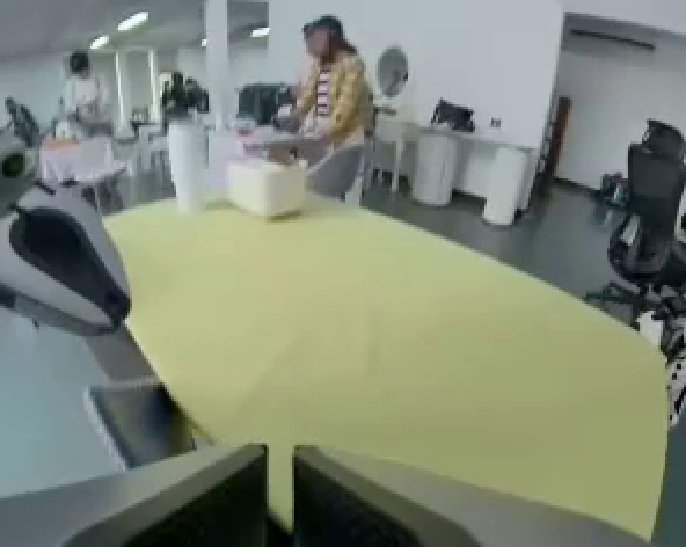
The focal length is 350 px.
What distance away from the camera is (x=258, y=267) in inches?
25.05

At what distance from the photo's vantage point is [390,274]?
0.663 meters

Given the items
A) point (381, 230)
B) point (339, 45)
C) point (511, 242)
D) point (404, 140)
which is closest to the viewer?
point (381, 230)

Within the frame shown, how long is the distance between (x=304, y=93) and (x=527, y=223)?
8.290 feet

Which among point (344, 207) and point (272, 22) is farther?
point (272, 22)

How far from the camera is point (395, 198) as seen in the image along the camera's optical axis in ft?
12.109

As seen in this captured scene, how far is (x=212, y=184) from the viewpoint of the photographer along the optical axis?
83.64 inches

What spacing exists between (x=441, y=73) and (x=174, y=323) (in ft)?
12.582

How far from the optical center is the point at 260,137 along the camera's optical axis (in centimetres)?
195.0

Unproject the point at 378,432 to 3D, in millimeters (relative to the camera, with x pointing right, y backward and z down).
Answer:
(42, -364, 172)

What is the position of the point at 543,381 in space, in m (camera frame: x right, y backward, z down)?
(0.282, -0.455, 0.147)

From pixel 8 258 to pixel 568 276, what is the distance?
304.2 centimetres

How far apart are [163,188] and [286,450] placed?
3905 mm

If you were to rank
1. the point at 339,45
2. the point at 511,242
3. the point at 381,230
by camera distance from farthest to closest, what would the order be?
the point at 511,242 > the point at 339,45 > the point at 381,230

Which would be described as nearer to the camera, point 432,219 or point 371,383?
point 371,383

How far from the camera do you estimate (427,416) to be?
0.389m

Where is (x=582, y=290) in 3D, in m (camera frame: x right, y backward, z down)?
(1.742, -2.345, 0.123)

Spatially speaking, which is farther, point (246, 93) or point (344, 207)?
point (246, 93)

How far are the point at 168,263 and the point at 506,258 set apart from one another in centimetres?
259.1

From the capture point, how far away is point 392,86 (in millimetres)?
3761

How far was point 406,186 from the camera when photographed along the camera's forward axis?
4.080 meters

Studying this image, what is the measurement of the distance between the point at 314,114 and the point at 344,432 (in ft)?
7.780

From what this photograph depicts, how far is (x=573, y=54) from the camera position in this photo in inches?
170.90
